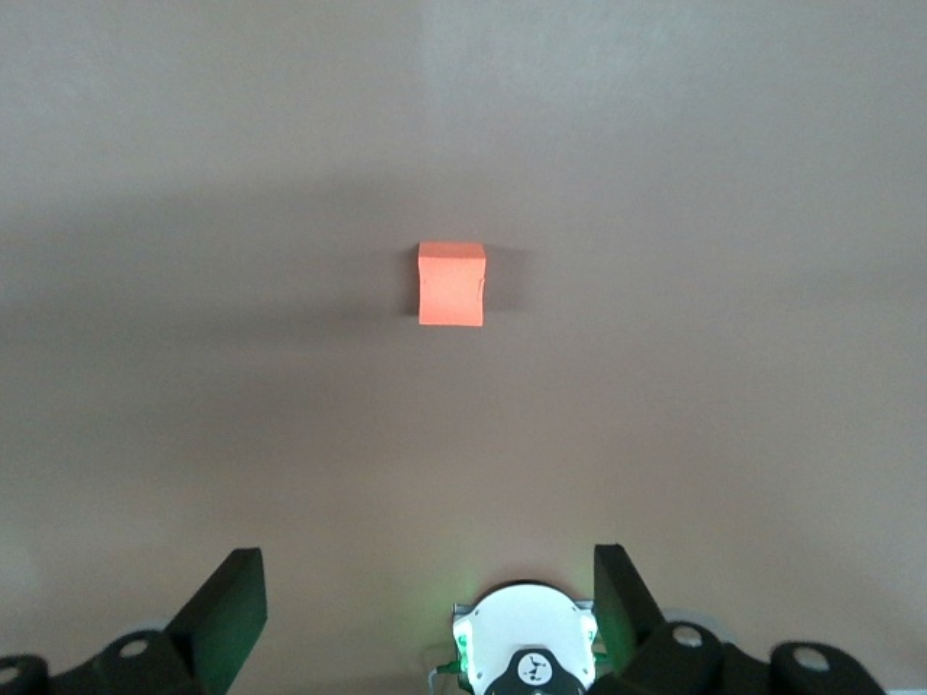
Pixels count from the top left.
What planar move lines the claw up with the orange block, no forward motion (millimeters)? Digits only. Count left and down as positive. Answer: [-1, -92]
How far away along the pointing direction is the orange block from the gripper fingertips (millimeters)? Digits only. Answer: 346
